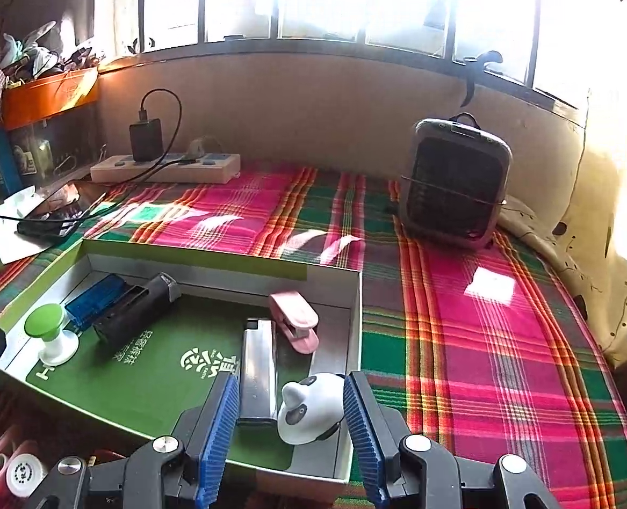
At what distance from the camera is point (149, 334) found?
205 millimetres

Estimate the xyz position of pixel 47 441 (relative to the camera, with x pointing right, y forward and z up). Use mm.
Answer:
(-155, 122, -104)

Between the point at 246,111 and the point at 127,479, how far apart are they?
0.569 meters

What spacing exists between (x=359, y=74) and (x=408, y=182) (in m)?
0.236

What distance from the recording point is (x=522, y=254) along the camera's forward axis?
0.377m

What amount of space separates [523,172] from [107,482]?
61.4cm

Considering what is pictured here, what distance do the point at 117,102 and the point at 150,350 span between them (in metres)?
0.608

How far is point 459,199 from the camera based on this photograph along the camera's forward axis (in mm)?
331

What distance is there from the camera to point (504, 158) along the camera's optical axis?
0.297 m

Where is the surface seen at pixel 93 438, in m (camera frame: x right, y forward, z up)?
(-0.119, 0.129, -0.096)

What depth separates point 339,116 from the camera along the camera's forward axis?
19.95 inches

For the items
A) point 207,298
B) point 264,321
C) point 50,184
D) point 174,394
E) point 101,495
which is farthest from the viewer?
point 50,184

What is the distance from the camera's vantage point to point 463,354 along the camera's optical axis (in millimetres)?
220

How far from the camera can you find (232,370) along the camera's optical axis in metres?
0.190

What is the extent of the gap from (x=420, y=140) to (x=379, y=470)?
0.330 m

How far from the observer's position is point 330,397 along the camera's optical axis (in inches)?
5.84

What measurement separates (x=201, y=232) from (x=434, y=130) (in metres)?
0.268

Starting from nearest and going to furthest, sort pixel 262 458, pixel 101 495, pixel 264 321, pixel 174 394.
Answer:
pixel 101 495 → pixel 262 458 → pixel 174 394 → pixel 264 321

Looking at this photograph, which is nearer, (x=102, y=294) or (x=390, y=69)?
(x=102, y=294)

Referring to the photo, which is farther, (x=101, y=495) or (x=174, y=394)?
(x=174, y=394)

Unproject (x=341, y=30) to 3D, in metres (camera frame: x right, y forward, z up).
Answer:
(0.053, 0.454, 0.373)

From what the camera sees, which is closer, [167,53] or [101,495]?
[101,495]

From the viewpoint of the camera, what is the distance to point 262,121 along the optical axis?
0.535 m
